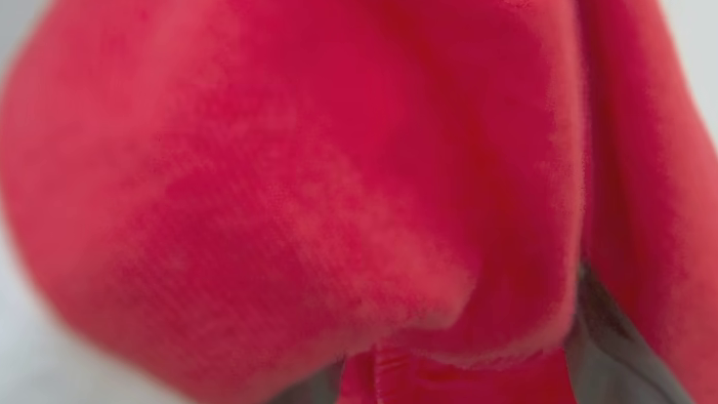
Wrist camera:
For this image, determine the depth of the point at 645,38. around 7.6 centimeters
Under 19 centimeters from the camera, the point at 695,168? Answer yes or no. yes
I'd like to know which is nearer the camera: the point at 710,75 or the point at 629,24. the point at 629,24
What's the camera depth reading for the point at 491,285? around 8.2 centimeters
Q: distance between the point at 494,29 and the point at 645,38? around 2.8 centimeters
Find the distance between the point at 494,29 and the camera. around 6.8 centimeters
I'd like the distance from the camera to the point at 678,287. around 8.7 centimeters
